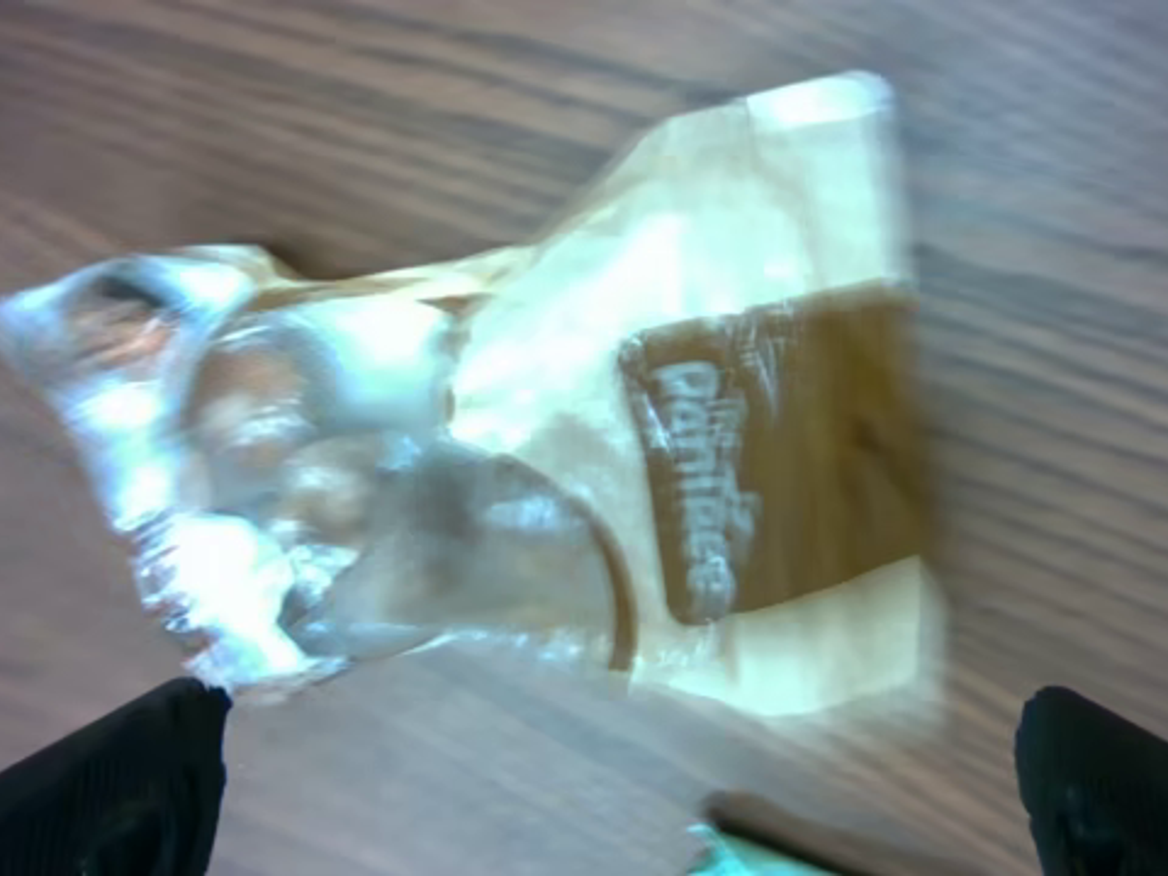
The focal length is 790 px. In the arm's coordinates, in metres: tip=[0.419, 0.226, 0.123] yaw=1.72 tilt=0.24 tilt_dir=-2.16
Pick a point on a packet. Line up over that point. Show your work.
Packet: at (553, 448)
Spot straight below the gripper: (710, 491)
Error right in the image ~ -0.038 m
Error up in the image ~ 0.006 m
Image right, in the arm's axes = (cos(yaw), sin(yaw)) = (cos(1.72), sin(1.72)) = (-0.149, 0.989)
Image up, in the arm's axes = (-sin(yaw), cos(yaw)) = (-0.989, -0.149)
Move = error right * image right + error up * image up = -0.038 * (-0.149, 0.989) + 0.006 * (-0.989, -0.149) = (0.000, -0.038) m
Target = tip + move = (0.419, 0.226) + (0.000, -0.038) = (0.419, 0.188) m
Distance to move = sqrt(0.000**2 + (-0.038)**2) = 0.038 m
Already lined up (within 0.02 m)? 0.038 >= 0.02, so no
